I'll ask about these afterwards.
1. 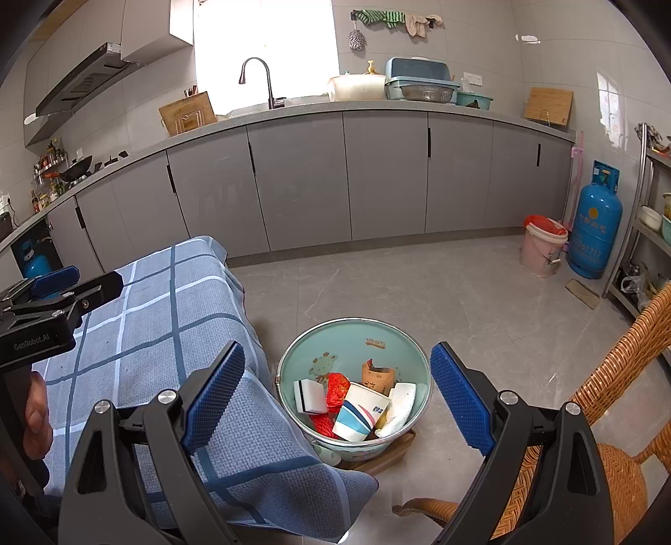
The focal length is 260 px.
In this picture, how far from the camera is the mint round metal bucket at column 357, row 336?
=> 44.0 cm, roughly.
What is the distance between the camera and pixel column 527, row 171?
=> Around 115.2 cm.
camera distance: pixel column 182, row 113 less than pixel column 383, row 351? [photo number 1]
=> no
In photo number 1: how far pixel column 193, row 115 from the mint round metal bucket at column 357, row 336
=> Close to 158.7 cm.
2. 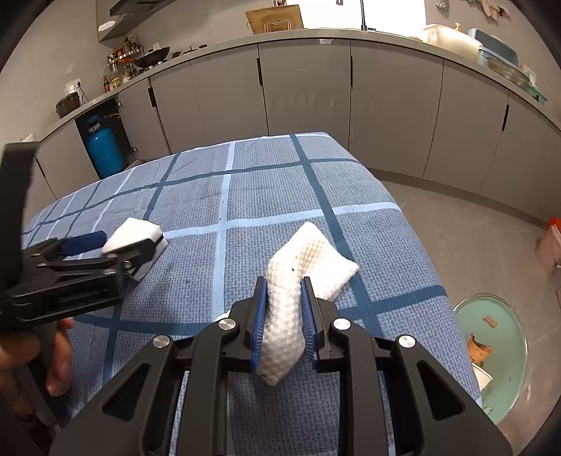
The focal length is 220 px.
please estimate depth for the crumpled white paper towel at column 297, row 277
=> Roughly 12.1 cm from the viewpoint.
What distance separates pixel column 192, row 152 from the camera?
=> 34.0 cm from the camera.
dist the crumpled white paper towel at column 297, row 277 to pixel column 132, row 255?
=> Best guess: 11.7 cm.
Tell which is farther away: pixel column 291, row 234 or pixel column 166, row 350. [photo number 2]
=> My answer is pixel column 291, row 234.
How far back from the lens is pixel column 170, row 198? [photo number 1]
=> Roughly 106.9 cm.
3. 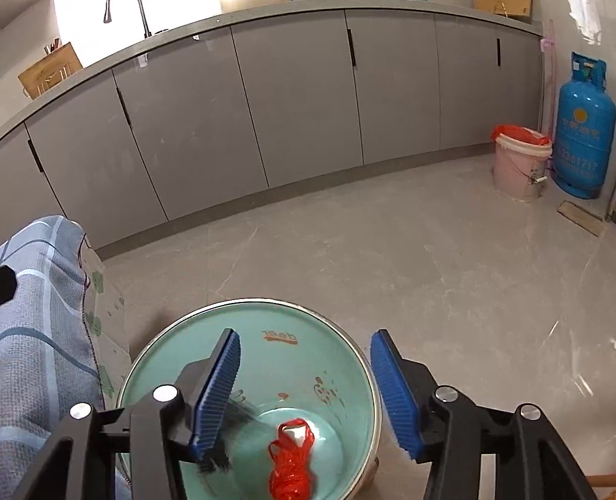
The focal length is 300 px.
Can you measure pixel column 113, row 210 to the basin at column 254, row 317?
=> About 104.3 cm apart.
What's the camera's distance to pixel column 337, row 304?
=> It's 77.9 cm away.
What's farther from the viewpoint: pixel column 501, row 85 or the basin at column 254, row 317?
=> Pixel column 501, row 85, I'd say.
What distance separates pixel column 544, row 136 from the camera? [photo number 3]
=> Roughly 88.5 cm from the viewpoint.
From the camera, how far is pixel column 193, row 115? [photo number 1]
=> I'd estimate 117.1 cm.
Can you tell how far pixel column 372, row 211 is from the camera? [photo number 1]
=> 124.7 cm from the camera.
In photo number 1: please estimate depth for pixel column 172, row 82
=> Around 110.2 cm.
